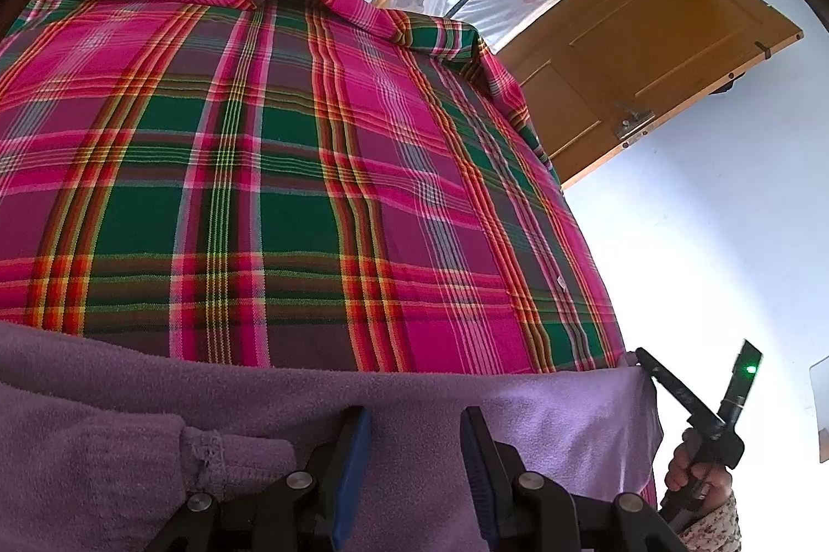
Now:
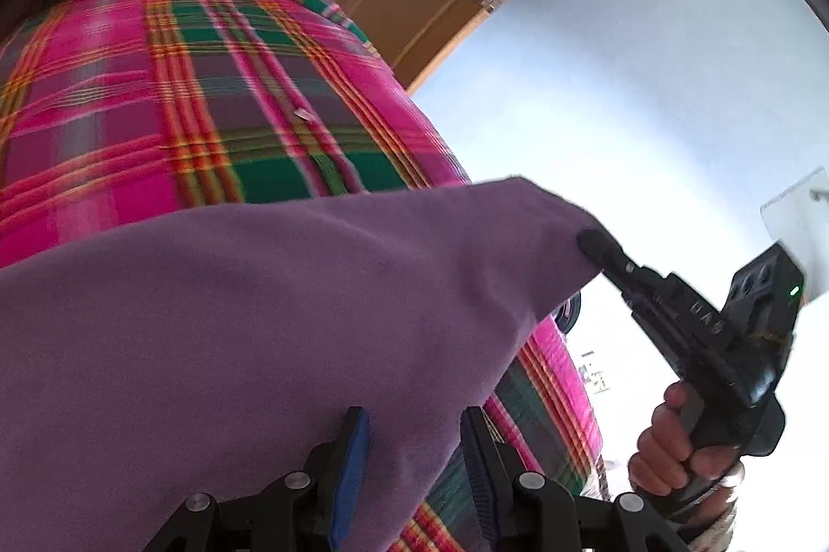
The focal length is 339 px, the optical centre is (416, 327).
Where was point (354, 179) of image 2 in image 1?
[586, 348]
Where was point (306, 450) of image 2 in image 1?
on the gripper
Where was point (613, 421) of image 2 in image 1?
hidden
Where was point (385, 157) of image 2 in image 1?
[595, 328]
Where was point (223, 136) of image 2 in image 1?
[531, 293]
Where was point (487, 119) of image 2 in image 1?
[597, 246]
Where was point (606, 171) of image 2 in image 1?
[688, 317]
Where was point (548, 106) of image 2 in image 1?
[652, 246]
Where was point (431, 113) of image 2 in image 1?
hidden
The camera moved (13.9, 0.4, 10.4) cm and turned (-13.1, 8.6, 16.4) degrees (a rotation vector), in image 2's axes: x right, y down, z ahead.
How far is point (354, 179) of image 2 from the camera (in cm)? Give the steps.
In image 1: (586, 348)
Lens distortion: too large to triangulate
Estimated depth: about 18.9 cm
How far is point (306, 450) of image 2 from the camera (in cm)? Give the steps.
In image 1: it moves with the camera, so can't triangulate
Estimated depth: about 10.7 cm
